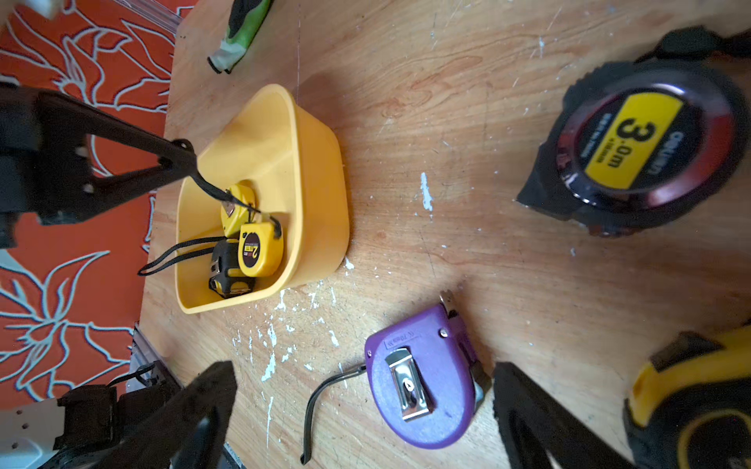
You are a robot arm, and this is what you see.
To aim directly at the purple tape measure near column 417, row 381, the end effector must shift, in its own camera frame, down.
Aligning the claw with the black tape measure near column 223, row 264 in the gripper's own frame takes 166 mm to the left and 79 mm down.
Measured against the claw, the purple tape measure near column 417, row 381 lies right.
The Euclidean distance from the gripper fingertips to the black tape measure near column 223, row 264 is 262 mm.
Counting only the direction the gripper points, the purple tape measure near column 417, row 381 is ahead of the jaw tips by 35 mm.
